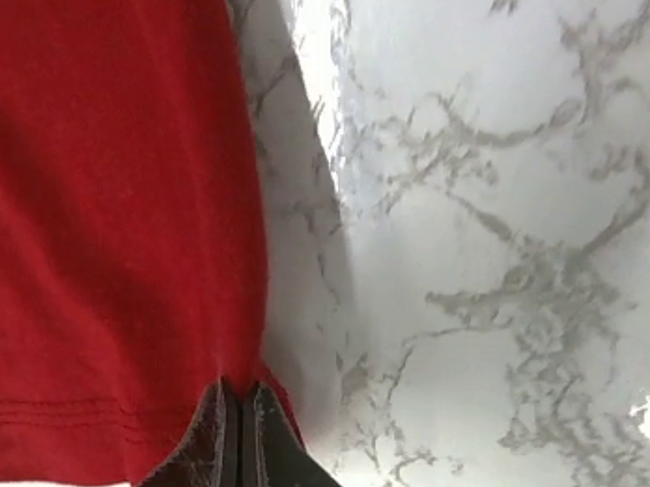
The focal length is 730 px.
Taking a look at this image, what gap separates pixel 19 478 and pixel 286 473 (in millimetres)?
142

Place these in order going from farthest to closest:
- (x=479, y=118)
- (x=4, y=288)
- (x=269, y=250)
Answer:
(x=4, y=288) > (x=269, y=250) > (x=479, y=118)

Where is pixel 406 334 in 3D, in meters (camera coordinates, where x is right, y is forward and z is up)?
(0.017, 0.153, -0.019)

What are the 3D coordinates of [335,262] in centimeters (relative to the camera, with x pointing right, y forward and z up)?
(0.2, 15.3, -0.4)

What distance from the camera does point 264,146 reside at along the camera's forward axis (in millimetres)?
151

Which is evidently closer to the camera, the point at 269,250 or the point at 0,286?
the point at 269,250

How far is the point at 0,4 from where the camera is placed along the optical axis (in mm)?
155

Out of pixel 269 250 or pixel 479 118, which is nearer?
pixel 479 118

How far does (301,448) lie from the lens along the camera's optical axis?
106mm

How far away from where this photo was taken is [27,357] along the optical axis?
7.37 inches

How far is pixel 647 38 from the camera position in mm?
123

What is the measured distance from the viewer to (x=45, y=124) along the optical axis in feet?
0.53

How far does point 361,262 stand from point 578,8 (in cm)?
5.9

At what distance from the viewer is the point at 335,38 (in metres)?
0.14

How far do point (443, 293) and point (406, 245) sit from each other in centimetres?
1.2

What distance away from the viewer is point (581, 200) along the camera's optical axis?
0.13 m

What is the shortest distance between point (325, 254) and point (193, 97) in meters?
0.04

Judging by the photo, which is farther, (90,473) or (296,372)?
(90,473)

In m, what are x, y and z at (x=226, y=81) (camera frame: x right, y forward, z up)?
(-0.019, 0.142, 0.031)

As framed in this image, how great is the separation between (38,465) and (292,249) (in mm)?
106

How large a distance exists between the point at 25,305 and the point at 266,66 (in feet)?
0.29

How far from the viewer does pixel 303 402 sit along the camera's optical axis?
0.17 metres

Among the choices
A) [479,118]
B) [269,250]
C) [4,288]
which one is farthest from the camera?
[4,288]
